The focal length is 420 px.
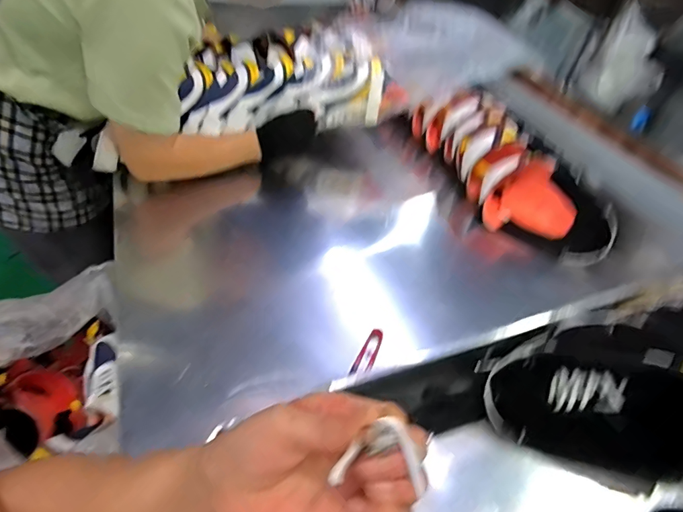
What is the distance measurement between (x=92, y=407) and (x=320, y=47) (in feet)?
2.64

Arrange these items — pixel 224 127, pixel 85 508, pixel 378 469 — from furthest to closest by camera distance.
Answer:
pixel 224 127 > pixel 85 508 > pixel 378 469

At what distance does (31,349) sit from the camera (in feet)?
2.65

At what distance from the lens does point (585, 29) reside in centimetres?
235.6

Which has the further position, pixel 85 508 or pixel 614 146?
pixel 614 146

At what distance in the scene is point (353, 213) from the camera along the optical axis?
3.362ft

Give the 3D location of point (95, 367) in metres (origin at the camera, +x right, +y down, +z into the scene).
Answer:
(-0.488, 0.221, 0.812)

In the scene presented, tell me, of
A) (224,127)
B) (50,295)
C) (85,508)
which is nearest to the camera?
(85,508)

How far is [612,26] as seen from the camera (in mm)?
2077

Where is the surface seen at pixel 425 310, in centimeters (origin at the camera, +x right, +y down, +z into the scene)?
(18.8, 12.0, 95.6)

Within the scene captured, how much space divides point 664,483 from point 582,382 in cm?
11.7

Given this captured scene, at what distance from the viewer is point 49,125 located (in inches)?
25.53

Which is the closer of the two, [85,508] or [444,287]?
[85,508]

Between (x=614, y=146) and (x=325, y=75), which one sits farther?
(x=614, y=146)

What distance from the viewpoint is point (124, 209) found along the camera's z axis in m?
0.73

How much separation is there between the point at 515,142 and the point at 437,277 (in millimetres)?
320

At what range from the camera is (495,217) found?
0.80m

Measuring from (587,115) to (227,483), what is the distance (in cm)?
101.7

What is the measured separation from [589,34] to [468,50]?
6.191 ft

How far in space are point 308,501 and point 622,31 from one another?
2.59 meters

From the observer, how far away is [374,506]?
0.730 ft

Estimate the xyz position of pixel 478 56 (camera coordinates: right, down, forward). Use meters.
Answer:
(0.291, -0.424, 0.891)

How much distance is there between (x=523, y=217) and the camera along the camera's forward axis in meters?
0.80
